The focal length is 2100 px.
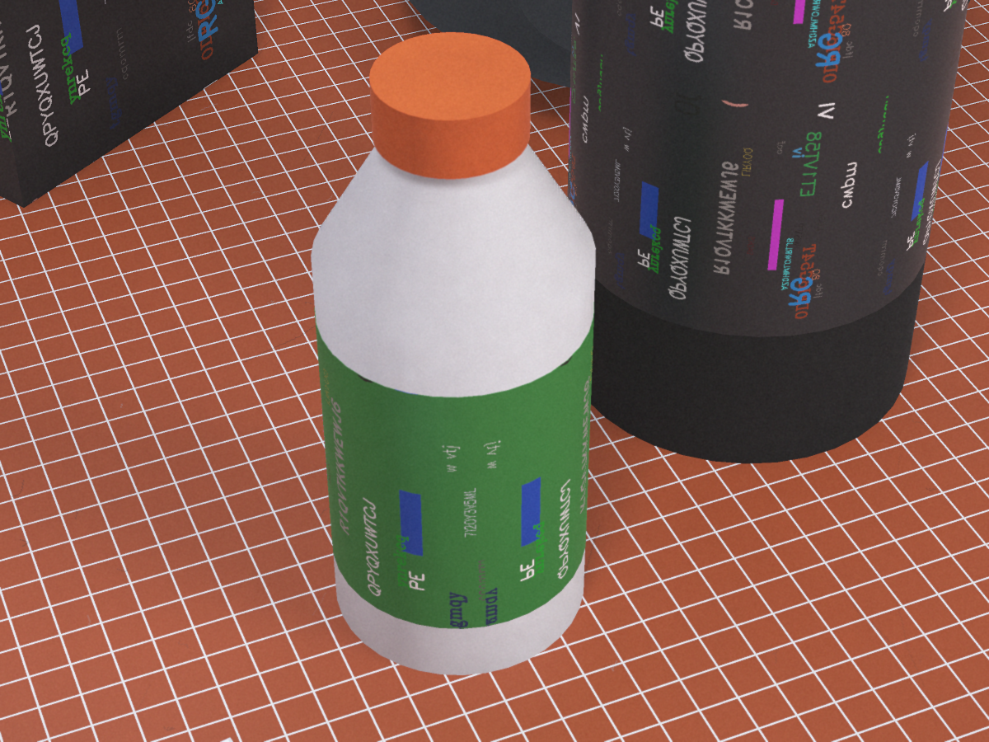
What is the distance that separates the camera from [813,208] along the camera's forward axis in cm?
45.9

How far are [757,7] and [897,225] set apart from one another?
0.244ft

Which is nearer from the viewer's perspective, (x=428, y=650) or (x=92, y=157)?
(x=428, y=650)

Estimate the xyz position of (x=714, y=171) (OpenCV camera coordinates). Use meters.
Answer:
(0.048, -0.043, 0.454)

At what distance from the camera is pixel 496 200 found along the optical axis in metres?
0.392

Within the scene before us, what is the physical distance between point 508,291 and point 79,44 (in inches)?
9.04

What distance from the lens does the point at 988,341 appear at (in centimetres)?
54.2

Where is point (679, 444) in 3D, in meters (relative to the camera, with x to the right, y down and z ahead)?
(0.045, 0.018, 0.508)

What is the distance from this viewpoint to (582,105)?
0.476 meters

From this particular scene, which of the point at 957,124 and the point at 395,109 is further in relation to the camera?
the point at 957,124

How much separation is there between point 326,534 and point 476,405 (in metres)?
0.096

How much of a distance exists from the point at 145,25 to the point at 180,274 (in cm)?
8.1

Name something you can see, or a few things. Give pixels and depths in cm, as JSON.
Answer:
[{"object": "bottle", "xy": [455, 368], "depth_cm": 40.0}]

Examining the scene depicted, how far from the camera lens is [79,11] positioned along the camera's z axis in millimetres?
573

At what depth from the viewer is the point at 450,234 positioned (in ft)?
1.285

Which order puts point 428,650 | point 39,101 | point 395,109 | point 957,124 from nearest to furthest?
point 395,109, point 428,650, point 39,101, point 957,124

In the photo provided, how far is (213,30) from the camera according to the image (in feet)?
2.048

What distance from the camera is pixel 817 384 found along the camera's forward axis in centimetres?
49.4
